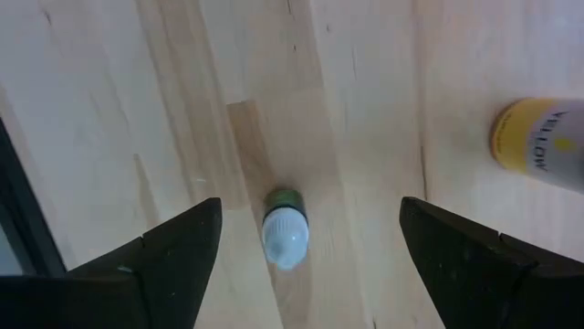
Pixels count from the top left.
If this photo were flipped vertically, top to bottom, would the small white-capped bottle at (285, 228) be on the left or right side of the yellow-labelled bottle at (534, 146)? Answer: left
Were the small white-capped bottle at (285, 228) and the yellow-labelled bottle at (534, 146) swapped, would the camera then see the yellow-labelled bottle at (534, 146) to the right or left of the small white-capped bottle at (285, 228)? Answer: left
